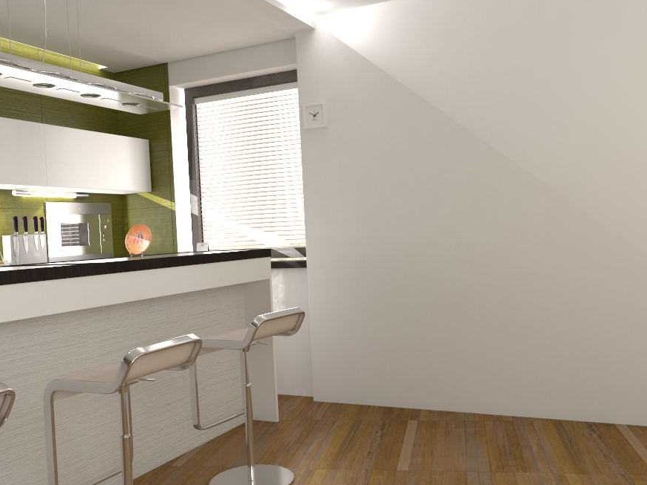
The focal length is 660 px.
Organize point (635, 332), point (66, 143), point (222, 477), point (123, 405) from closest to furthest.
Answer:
point (123, 405) → point (222, 477) → point (635, 332) → point (66, 143)

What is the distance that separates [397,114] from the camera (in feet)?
14.5

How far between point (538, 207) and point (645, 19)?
1213mm

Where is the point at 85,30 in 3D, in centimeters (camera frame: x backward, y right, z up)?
(-449, -161, 144)

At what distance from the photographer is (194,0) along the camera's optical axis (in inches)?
158

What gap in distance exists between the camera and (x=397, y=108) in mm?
4425

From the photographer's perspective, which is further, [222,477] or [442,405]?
[442,405]

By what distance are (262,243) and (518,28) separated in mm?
2482

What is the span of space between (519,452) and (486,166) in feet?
5.71

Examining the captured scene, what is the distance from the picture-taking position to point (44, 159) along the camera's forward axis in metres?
4.54

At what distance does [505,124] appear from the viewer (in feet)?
13.5

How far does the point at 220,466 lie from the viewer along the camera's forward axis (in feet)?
11.5

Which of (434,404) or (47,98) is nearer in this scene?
(434,404)

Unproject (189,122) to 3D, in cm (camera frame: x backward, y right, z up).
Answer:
(-552, -112, 100)

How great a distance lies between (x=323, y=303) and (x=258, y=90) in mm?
1793

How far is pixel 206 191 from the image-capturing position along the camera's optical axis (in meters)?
5.52

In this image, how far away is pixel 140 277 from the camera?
321cm

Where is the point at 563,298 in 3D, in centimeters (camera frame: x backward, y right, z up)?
(-400, 146, -34)

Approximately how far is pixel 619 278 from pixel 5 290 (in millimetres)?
3237

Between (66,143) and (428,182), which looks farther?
(66,143)

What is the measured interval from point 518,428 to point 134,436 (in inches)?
86.3

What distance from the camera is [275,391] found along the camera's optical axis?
4.30 metres

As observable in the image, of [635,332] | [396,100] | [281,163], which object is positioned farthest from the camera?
[281,163]
